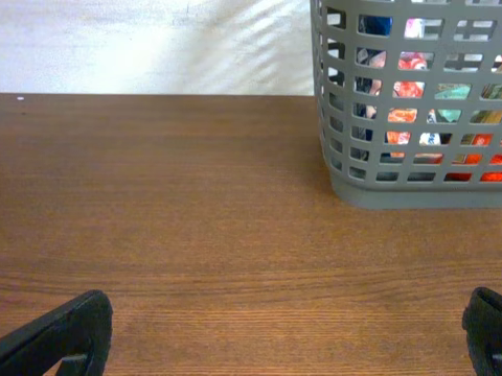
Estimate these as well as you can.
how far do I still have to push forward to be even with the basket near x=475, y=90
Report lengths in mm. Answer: 200 millimetres
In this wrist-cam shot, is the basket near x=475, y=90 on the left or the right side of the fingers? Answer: right
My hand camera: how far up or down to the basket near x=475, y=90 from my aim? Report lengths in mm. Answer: up by 26 millimetres
